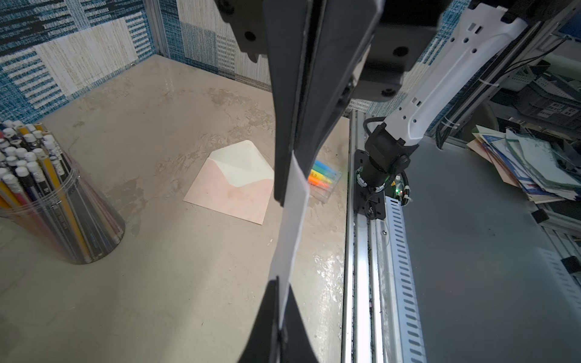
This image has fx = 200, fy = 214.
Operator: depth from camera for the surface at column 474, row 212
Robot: 20.4 inches
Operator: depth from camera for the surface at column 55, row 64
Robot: 18.9 inches
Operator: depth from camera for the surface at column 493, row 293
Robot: 15.5 inches
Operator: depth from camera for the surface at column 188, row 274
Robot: 12.7 inches
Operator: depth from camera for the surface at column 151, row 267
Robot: 12.6 inches
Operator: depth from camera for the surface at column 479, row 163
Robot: 25.6 inches
